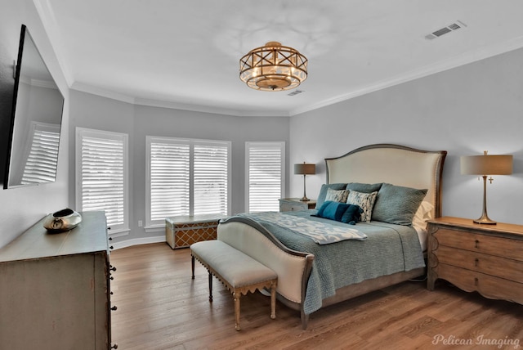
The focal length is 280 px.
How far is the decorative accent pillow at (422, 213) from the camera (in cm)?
356.8
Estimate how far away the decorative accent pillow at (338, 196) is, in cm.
418.8
